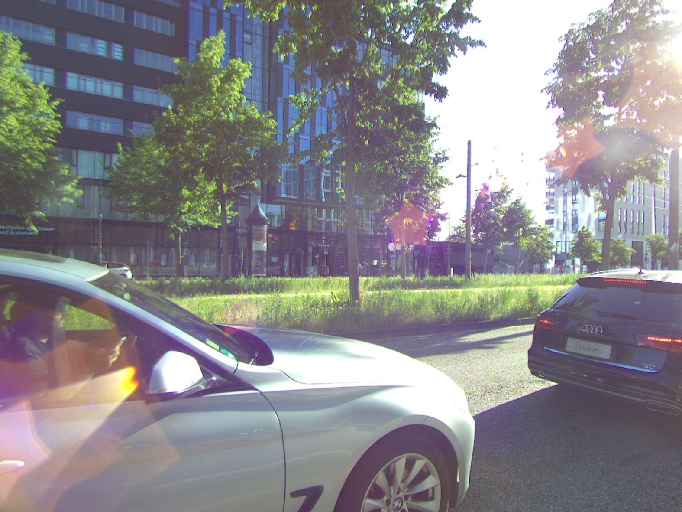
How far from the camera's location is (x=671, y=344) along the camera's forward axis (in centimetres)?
368

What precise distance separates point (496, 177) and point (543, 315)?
4187cm

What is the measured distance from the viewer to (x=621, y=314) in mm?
4041

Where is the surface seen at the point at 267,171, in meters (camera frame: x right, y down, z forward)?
(-3.27, -3.60, 19.11)

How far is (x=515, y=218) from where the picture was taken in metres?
28.8

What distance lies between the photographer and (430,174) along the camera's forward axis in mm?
23109

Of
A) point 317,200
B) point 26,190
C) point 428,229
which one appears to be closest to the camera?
point 26,190

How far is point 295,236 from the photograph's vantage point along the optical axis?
156 feet

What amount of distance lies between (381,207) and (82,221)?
2915 centimetres

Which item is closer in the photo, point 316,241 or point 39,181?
point 39,181

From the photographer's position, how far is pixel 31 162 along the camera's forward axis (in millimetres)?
27209

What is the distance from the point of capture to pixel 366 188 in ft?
69.7

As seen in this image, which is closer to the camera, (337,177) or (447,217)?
(337,177)

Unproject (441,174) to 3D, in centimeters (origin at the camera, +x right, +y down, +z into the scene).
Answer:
(550, -432, 2343)

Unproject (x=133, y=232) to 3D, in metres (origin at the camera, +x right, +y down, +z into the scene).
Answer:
(-19.41, -2.11, 40.14)

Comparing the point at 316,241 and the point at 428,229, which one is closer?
the point at 428,229

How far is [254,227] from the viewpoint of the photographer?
29338 mm

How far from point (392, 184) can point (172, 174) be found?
417 inches

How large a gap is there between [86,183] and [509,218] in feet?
116

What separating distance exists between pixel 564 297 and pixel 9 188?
92.2 ft

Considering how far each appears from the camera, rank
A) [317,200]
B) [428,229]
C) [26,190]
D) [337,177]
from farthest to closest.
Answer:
1. [317,200]
2. [428,229]
3. [26,190]
4. [337,177]

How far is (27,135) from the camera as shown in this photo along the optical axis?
2314cm

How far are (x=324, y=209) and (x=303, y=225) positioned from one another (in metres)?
7.53
